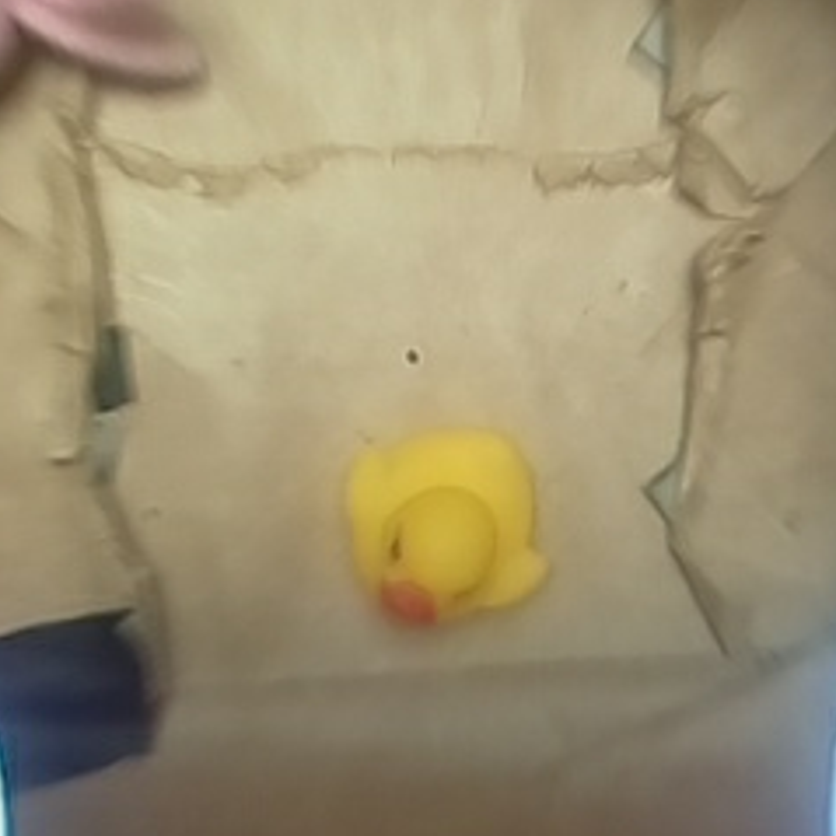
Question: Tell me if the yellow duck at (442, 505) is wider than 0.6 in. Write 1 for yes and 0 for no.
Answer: 1

